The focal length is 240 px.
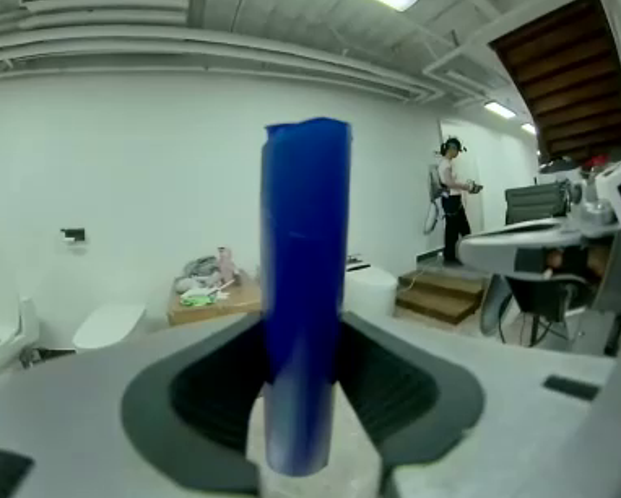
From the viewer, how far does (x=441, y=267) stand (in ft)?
9.143

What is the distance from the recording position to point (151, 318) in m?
1.827

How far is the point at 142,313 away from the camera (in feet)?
5.087

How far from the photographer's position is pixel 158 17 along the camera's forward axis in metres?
1.036

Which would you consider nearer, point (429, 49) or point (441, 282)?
point (429, 49)

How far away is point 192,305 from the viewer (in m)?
1.301

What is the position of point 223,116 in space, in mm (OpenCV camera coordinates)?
(-784, -1154, 1878)

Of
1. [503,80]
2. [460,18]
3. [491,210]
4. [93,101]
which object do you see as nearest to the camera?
[93,101]

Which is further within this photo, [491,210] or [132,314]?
[491,210]

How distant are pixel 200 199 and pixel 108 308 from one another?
3.684 feet

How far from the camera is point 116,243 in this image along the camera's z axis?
1.641 meters

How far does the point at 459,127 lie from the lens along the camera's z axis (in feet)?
11.369

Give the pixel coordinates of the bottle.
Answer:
[306, 282]

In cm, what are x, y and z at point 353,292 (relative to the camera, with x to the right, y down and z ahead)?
(38.3, 39.1, 221.6)

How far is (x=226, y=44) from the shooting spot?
58.41 inches

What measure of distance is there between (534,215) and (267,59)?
271.4 centimetres

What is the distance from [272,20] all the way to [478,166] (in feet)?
13.665

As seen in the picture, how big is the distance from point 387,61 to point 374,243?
216.9 cm
